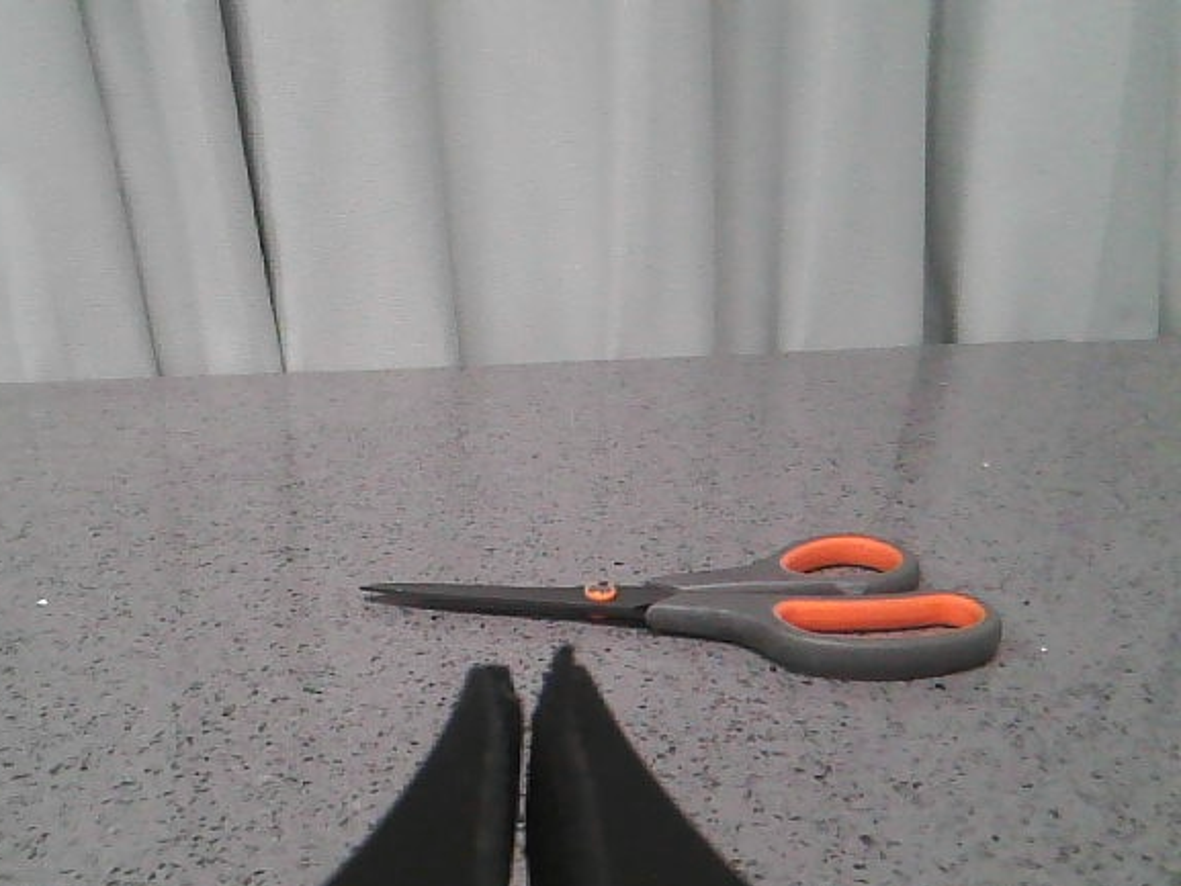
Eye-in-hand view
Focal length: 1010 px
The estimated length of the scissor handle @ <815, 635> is 95 mm.
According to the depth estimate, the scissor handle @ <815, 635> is 299 mm from the camera.
